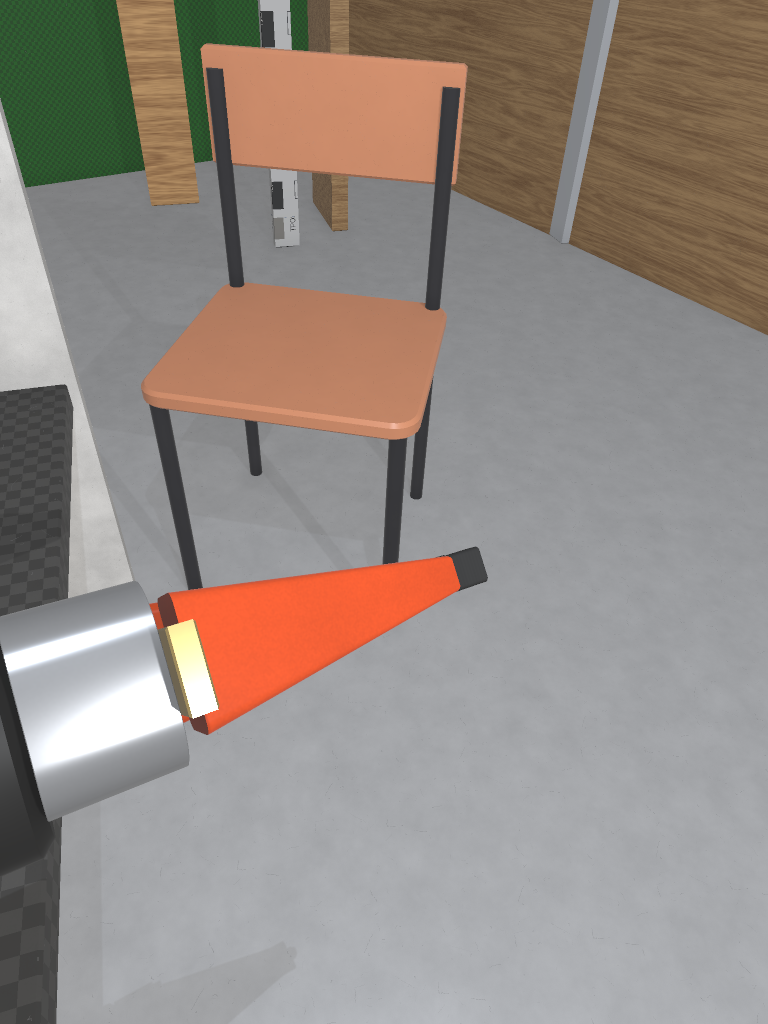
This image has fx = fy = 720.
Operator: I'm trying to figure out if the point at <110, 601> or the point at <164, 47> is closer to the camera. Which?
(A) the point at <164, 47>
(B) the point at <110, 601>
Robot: (B) the point at <110, 601>
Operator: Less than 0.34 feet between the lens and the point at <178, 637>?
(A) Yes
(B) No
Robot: (B) No
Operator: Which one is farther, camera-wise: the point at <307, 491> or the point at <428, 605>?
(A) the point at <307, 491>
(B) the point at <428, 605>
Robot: (A) the point at <307, 491>
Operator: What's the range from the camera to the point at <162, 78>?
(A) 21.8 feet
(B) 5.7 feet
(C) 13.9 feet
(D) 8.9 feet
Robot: (D) 8.9 feet
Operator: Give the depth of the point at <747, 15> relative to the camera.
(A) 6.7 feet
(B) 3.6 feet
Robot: (A) 6.7 feet
